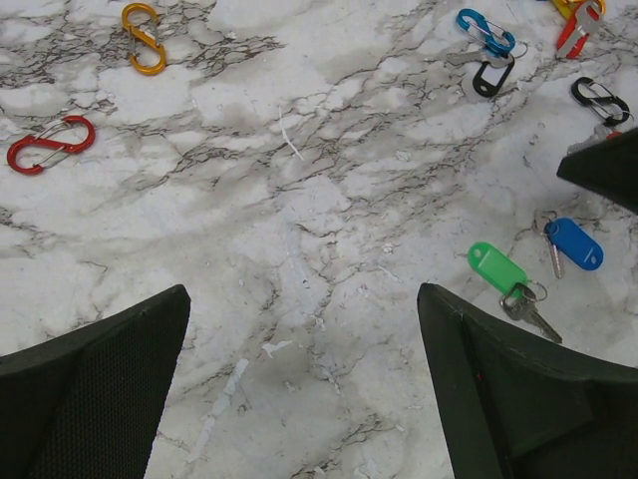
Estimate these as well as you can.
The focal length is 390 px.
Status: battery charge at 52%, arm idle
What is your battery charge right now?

52%

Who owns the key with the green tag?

I can't tell that from the photo.

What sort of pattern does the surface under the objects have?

A veined, marble-like pattern

Tell me the distance from the viewpoint to the green key located at <498, 267>.

Approx. 27.1 centimeters.

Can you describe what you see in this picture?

Several colourful carabiner-style clips and keys with plastic tags are spread over a pale surface with dark veins, with black gripper parts at the edges of the view.

